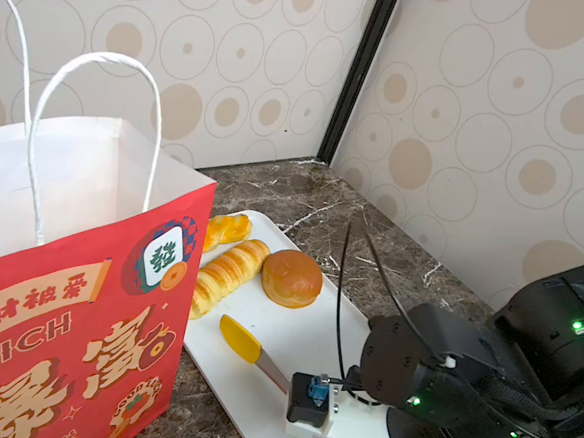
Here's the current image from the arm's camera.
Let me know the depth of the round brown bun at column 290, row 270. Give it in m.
About 0.628 metres from the camera.
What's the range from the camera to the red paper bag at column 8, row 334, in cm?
The camera is 23.3 centimetres from the red paper bag at column 8, row 334.
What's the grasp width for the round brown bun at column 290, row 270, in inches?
Around 3.6 inches across.
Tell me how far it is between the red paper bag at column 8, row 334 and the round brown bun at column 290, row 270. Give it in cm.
Just about 43.6 centimetres.
